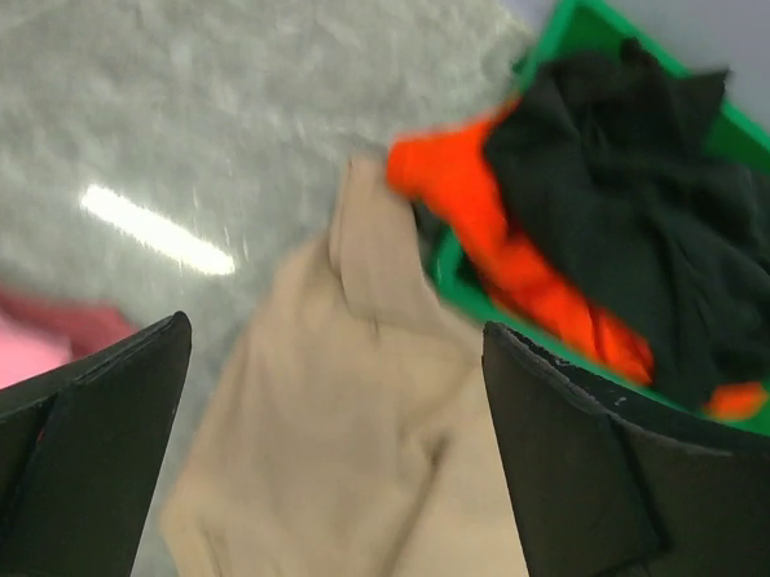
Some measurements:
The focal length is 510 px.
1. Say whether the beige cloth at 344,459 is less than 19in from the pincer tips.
yep
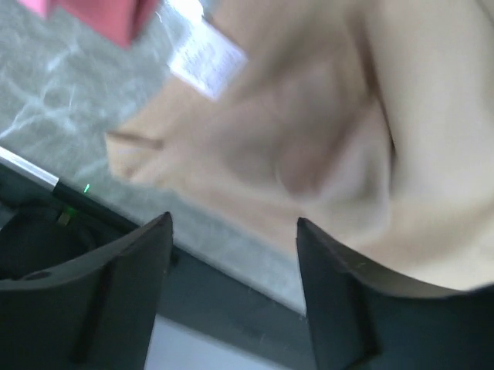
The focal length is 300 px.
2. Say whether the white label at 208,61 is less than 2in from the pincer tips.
nope
